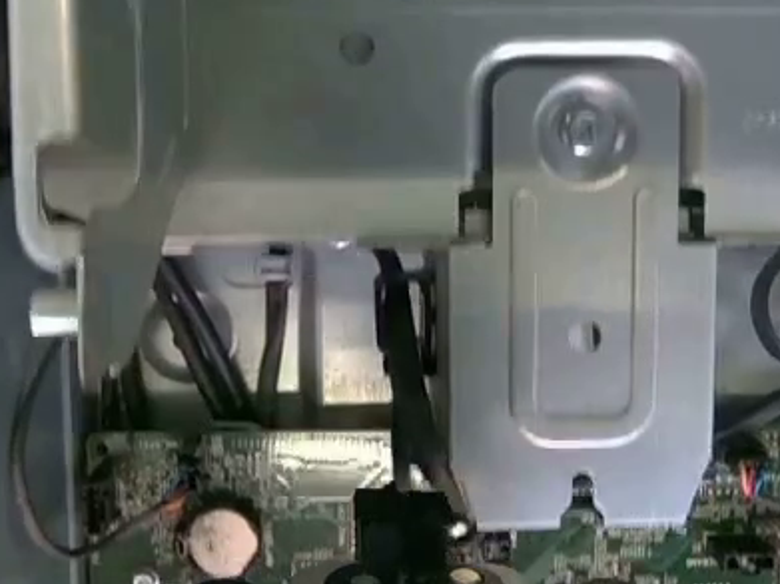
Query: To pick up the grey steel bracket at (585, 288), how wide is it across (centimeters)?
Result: 4.8 centimeters
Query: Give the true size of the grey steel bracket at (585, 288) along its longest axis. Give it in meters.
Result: 0.079 meters
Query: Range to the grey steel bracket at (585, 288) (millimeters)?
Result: 143 millimeters
